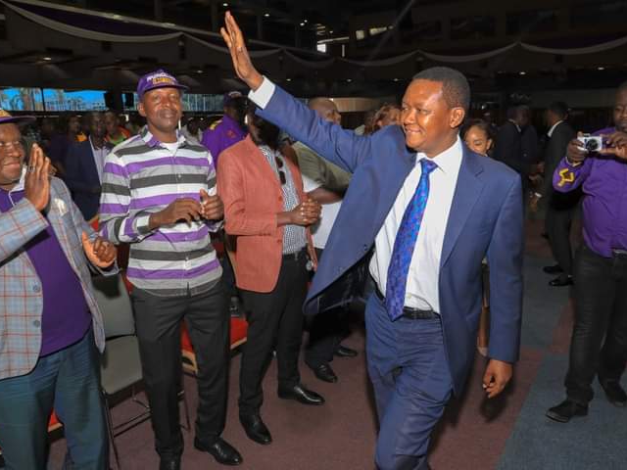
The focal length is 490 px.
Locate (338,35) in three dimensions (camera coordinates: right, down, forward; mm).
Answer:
(1140, -9111, 22619)

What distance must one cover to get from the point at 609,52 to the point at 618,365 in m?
9.43

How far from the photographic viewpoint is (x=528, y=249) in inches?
279

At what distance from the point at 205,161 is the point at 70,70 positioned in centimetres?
689

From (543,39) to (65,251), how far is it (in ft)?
58.1

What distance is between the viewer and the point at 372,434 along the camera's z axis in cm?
299

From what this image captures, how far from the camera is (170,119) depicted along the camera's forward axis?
233 cm

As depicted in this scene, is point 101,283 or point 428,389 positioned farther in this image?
point 101,283

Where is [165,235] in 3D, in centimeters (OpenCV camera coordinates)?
(-70, 0, 234)

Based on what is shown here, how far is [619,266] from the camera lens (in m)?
2.88

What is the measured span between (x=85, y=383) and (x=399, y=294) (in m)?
1.37

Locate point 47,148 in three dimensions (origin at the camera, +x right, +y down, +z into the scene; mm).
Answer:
(-4087, -1332, 7569)

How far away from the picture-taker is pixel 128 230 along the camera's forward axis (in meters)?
2.21

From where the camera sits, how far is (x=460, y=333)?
1.92m

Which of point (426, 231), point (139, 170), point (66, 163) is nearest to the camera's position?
point (426, 231)

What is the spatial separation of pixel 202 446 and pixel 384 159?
1944 mm

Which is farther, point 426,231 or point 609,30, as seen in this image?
point 609,30

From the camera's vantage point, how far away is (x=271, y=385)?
141 inches

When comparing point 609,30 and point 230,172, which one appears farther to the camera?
point 609,30

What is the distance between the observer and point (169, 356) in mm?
2455

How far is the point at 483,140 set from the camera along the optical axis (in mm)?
3188

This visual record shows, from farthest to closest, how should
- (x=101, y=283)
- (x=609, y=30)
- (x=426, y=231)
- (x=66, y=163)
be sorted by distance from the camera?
(x=609, y=30) > (x=66, y=163) > (x=101, y=283) > (x=426, y=231)

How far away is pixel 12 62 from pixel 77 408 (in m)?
6.99
